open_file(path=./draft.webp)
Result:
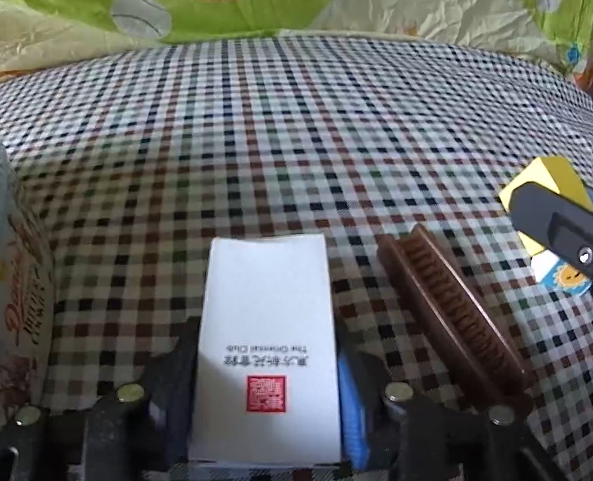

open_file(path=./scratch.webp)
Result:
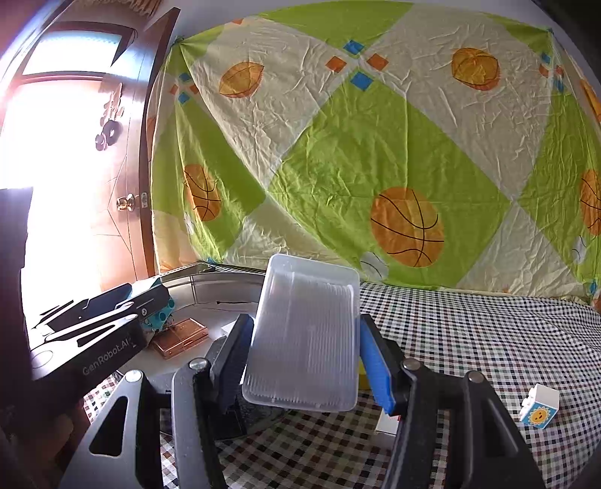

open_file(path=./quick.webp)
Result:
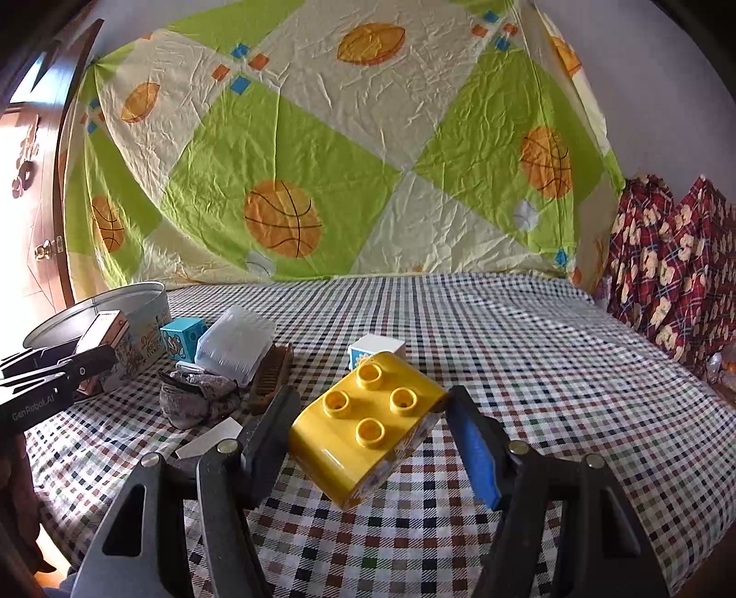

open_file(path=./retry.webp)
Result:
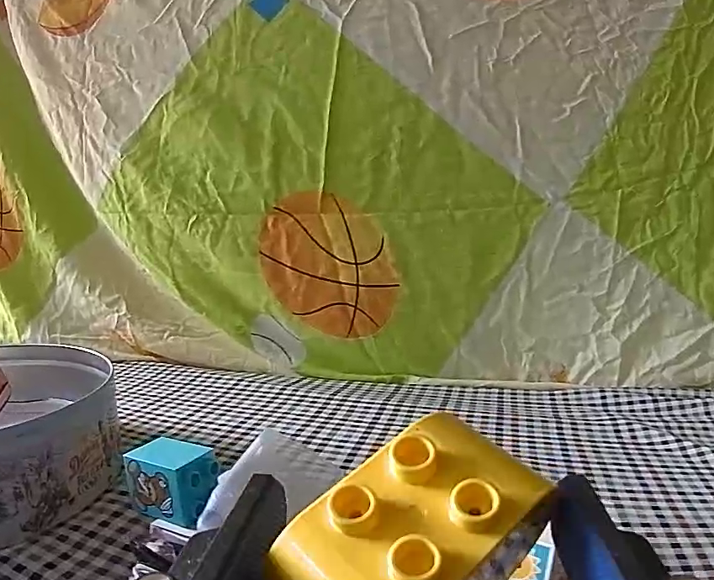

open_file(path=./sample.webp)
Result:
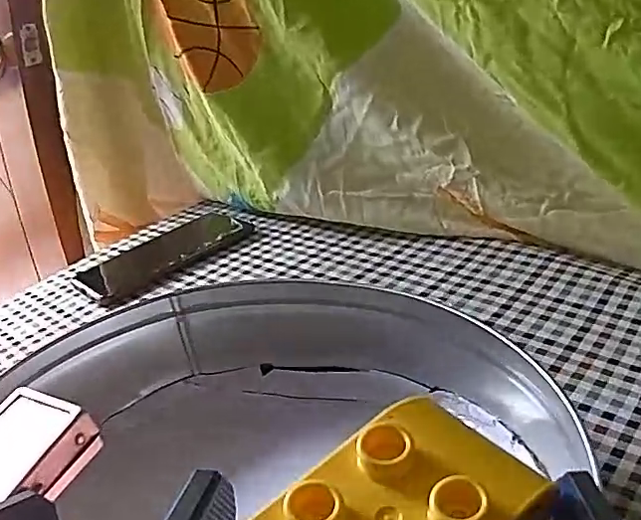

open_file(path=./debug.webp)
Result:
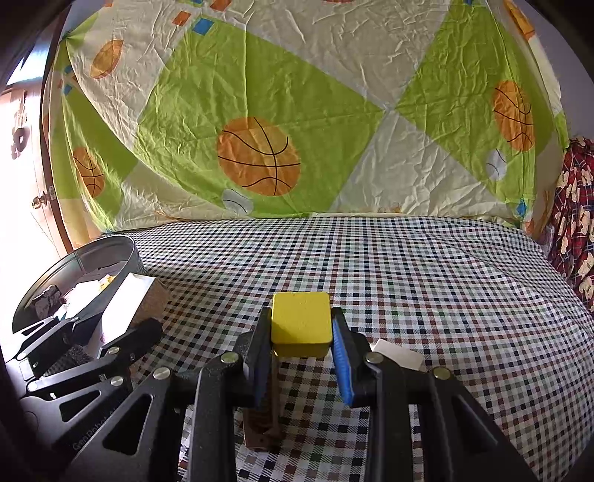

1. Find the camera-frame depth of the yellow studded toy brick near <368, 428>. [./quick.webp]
82 millimetres
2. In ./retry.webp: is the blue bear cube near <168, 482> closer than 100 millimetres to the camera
No
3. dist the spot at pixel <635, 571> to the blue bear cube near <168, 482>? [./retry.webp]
211 millimetres
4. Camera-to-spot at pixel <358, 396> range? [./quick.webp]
93 millimetres
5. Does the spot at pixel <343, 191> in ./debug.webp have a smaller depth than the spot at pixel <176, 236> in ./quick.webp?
Yes
